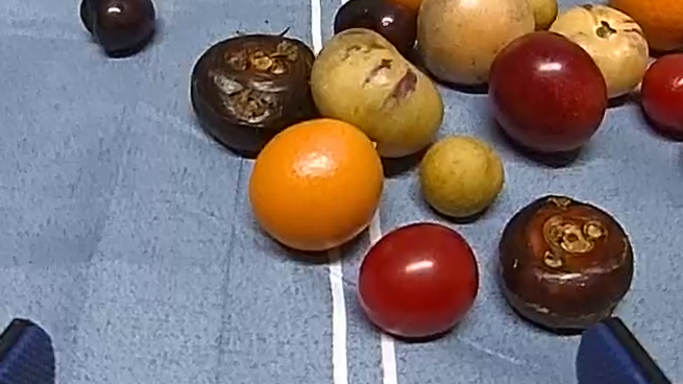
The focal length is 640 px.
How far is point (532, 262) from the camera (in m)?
0.169
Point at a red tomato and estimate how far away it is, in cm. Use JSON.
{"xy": [417, 278], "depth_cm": 16.0}
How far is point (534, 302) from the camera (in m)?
0.165
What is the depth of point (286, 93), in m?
0.208
